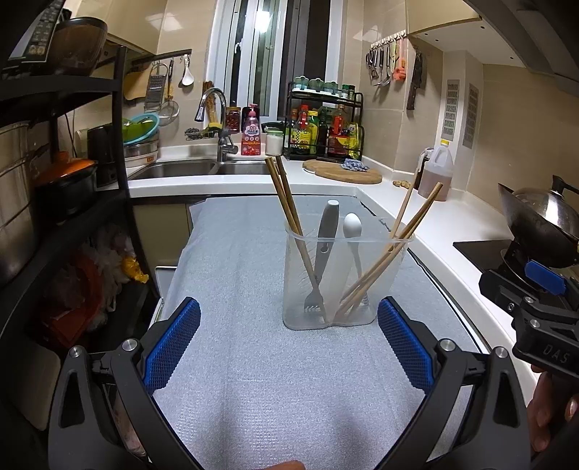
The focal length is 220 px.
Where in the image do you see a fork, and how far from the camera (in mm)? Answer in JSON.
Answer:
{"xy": [324, 253], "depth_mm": 227}

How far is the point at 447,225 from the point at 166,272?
3.326 feet

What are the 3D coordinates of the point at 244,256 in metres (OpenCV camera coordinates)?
(-0.089, 0.044, 0.431)

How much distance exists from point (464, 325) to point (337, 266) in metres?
0.29

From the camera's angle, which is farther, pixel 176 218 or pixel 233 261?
pixel 176 218

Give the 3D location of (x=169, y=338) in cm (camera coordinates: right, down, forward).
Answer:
(-4.9, 4.3, 7.5)

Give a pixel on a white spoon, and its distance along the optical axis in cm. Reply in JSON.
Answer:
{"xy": [353, 235], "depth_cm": 22.6}

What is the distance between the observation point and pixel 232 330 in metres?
0.28

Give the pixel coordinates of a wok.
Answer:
(539,224)

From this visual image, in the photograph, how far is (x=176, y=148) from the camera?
3.568 ft

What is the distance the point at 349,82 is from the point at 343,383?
1.38m

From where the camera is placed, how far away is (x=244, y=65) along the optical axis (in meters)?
1.01

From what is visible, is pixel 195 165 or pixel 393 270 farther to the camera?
pixel 195 165

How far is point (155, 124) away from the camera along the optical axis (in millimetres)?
876

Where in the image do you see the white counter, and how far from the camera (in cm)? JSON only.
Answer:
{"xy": [434, 221], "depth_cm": 54.6}

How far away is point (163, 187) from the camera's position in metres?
0.64

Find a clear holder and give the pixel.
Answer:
[346,278]

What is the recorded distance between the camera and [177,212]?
0.70 metres

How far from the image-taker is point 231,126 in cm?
109.8

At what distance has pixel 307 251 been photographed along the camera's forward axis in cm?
22.5

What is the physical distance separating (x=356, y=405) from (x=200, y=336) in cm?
21.9

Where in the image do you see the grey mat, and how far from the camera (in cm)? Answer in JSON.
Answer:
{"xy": [232, 275], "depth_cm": 38.0}
